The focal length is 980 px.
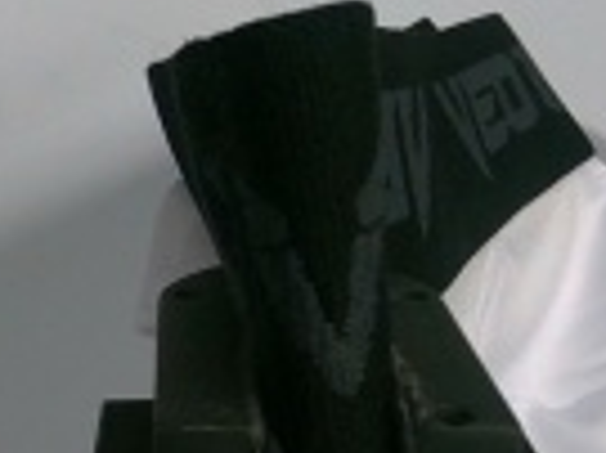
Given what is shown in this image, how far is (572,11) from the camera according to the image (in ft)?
0.953

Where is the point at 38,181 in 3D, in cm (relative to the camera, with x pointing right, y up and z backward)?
(-5.7, 1.0, -20.7)

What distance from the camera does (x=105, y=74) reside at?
0.747ft

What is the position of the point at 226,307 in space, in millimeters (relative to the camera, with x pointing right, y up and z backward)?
(-7, -8, -91)

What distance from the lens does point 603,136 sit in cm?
26.5

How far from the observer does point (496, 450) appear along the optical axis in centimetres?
7.7

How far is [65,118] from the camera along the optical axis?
0.714 feet

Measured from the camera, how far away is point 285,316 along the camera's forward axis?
7.7 cm

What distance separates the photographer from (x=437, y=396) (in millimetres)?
81

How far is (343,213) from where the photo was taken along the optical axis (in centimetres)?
7.6

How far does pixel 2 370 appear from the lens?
7.13 inches

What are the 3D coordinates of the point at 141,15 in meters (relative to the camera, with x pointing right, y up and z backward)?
(-0.040, 0.052, -0.241)

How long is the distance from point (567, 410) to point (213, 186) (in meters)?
0.151

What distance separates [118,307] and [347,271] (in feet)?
0.415
